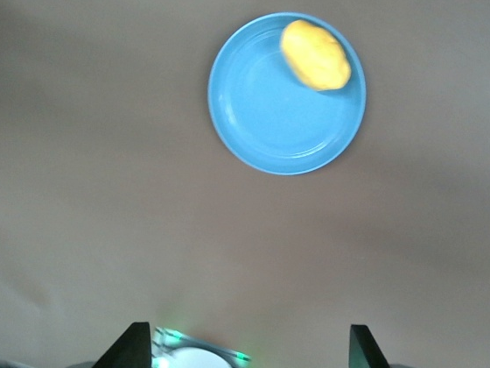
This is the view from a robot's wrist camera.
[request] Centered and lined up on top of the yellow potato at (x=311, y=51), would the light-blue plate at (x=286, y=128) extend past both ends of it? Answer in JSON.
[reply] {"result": "yes"}
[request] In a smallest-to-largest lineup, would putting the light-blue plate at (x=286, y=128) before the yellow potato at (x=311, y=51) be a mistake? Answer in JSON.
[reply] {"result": "yes"}
